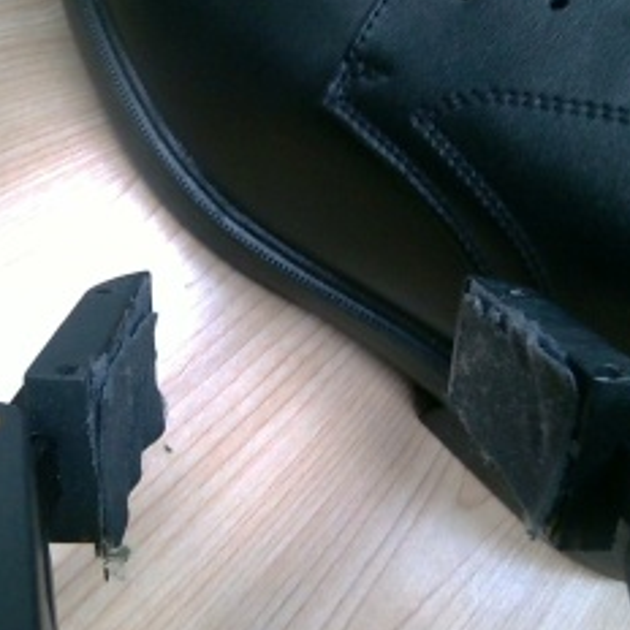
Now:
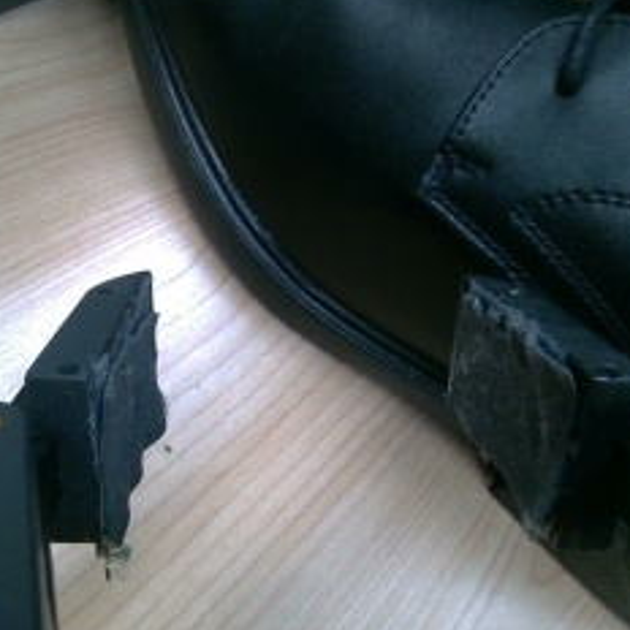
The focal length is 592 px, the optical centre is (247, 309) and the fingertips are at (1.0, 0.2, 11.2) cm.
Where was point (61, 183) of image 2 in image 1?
out of view
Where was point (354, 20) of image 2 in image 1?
out of view
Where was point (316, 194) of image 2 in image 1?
[232, 113]
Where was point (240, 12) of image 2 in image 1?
out of view
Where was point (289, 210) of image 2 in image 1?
[211, 133]
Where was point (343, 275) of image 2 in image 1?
[263, 197]
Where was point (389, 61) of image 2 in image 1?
out of view
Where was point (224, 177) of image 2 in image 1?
[148, 106]
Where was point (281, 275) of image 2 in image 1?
[205, 201]
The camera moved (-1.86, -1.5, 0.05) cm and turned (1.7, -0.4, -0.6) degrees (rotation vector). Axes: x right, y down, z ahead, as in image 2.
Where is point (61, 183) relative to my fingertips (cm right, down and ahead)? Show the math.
In image 1: out of view, so can't triangulate
Depth ~ 16.4 cm
Right of the camera = (x - centre x) * depth / focal length = (61 - 247) * 16.4 / 592 = -5.2 cm
Down from the camera = (y - centre y) * depth / focal length = (183 - 309) * 16.4 / 592 = -3.5 cm
From the fingertips = (right, down, depth) - fingertips = (-5.2, -3.5, 16.4) - (1.0, 0.2, 11.2) = (-6.2, -3.7, 5.2) cm
Between the fingers? no
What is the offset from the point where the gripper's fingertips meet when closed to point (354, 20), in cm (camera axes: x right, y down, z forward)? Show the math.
In image 1: out of view, so can't triangulate
Depth ~ 13.1 cm
Right of the camera = (x - centre x) * depth / focal length = (354 - 247) * 13.1 / 592 = 2.4 cm
Down from the camera = (y - centre y) * depth / focal length = (20 - 309) * 13.1 / 592 = -6.4 cm
From the fingertips = (right, down, depth) - fingertips = (2.4, -6.4, 13.1) - (1.0, 0.2, 11.2) = (1.4, -6.6, 1.9) cm
Between the fingers? no
